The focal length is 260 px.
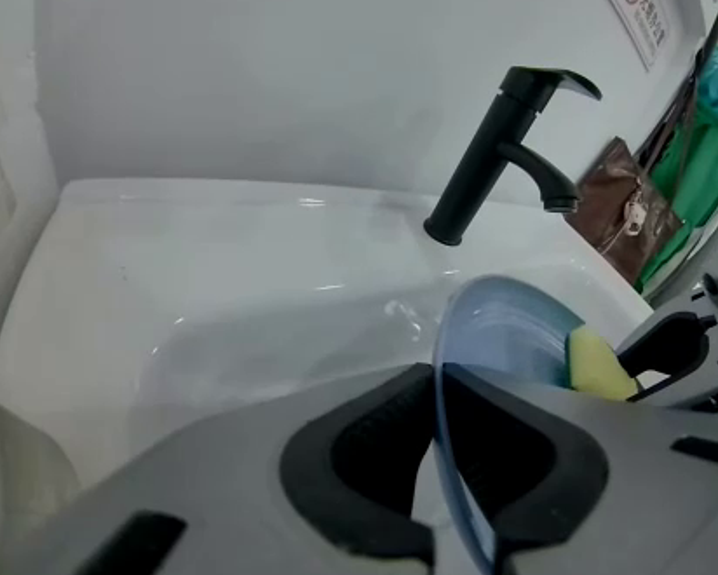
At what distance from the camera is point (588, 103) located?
24.9 cm

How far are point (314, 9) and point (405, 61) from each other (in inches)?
3.79

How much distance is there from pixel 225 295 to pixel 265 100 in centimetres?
16.7

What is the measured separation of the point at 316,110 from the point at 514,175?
312 mm

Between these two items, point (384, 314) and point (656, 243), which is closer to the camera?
point (384, 314)

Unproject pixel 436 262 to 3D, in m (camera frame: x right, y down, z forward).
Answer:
(0.073, -0.023, 0.241)

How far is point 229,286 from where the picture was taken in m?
0.17

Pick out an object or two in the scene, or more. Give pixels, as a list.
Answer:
- blue plate (511, 333)

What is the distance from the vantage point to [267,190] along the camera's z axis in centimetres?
22.2

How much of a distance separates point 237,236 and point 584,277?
45.4 centimetres

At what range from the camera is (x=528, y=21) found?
15.8 centimetres

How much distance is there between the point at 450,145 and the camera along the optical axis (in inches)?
10.83

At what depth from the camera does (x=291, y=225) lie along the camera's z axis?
8.45 inches

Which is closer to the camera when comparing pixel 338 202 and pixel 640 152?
pixel 338 202

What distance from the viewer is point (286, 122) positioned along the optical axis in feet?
0.72

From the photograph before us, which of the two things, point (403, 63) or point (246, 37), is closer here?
point (246, 37)

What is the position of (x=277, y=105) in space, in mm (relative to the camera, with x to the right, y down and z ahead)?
(-81, -157, 206)

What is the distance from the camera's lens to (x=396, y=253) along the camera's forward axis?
23.3cm
